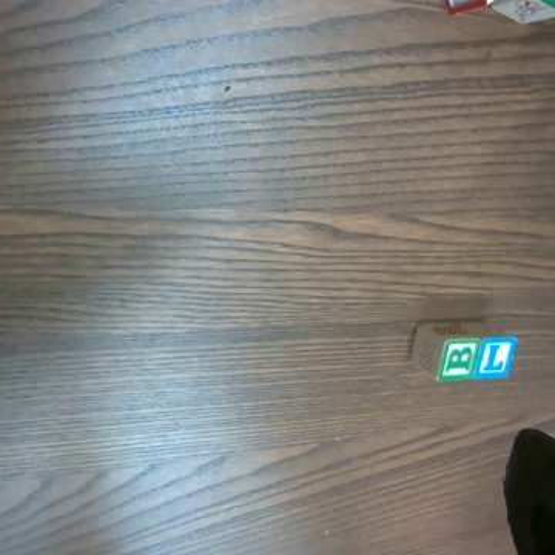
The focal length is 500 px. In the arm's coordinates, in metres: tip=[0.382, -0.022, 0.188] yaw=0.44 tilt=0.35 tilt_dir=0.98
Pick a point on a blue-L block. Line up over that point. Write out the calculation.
Blue-L block: pixel (497, 359)
Where the gripper would land: (129, 245)
Error right in the picture ≈ 0.235 m
Error up in the picture ≈ -0.085 m
Picture right, in the arm's axes = (cos(yaw), sin(yaw)) = (cos(0.44), sin(0.44)) = (0.905, 0.426)
Picture up, in the arm's axes = (-sin(yaw), cos(yaw)) = (-0.426, 0.905)
Move = error right × picture right + error up × picture up = 0.235 × (0.905, 0.426) + (-0.085) × (-0.426, 0.905) = (0.249, 0.023) m
New position = tip + move = (0.382, -0.022) + (0.249, 0.023) = (0.631, 0.001) m
Length of the move = √(0.249² + 0.023²) = 0.250 m
Lined up to begin with (within 0.02 m)? 0.250 ≥ 0.02, so no
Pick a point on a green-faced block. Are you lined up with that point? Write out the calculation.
Green-faced block: pixel (461, 349)
Where the gripper would land: (129, 245)
Error right in the picture ≈ 0.206 m
Error up in the picture ≈ -0.074 m
Picture right, in the arm's axes = (cos(yaw), sin(yaw)) = (cos(0.44), sin(0.44)) = (0.905, 0.426)
Picture up, in the arm's axes = (-sin(yaw), cos(yaw)) = (-0.426, 0.905)
Move = error right × picture right + error up × picture up = 0.206 × (0.905, 0.426) + (-0.074) × (-0.426, 0.905) = (0.218, 0.021) m
New position = tip + move = (0.382, -0.022) + (0.218, 0.021) = (0.600, -0.001) m
Length of the move = √(0.218² + 0.021²) = 0.219 m
Lined up (within 0.02 m)? 0.219 ≥ 0.02, so no
